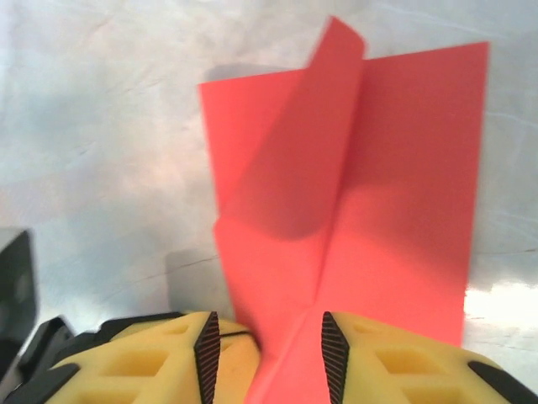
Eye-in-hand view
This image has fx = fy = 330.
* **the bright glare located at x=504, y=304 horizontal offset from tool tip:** right 7.1 centimetres
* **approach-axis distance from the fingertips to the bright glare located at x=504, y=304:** 0.8 centimetres
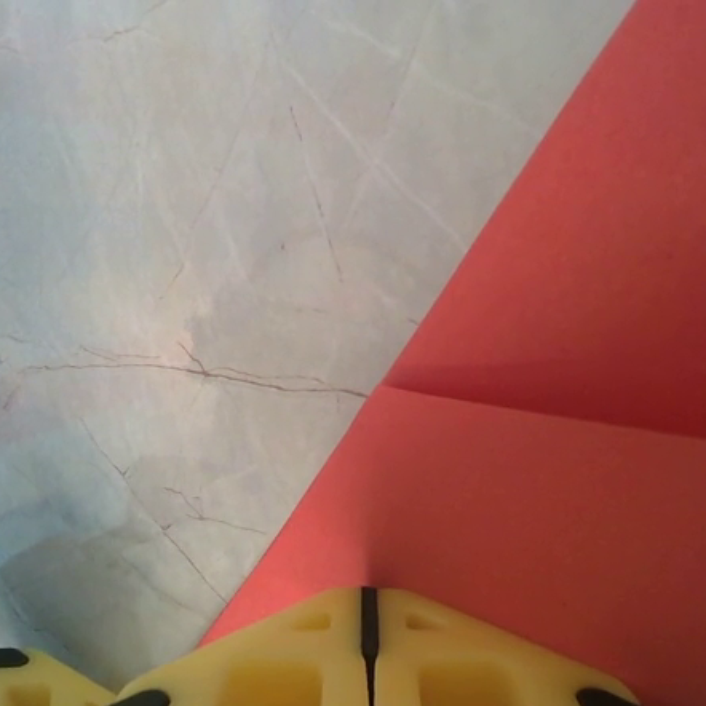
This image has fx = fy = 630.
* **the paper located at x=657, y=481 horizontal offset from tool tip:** right 2.9 centimetres
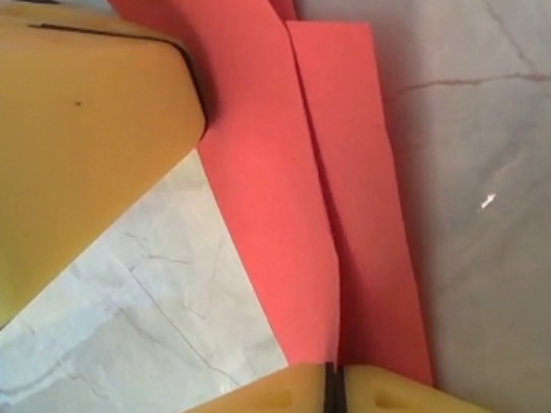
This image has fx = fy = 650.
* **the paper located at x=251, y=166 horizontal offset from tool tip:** left 1.2 centimetres
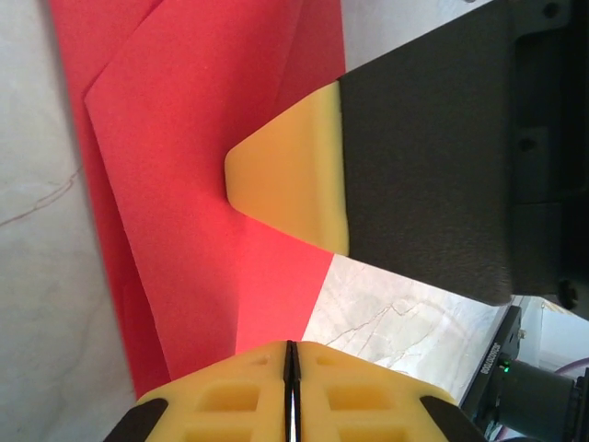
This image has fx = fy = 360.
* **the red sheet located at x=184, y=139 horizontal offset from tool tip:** left 2.6 centimetres
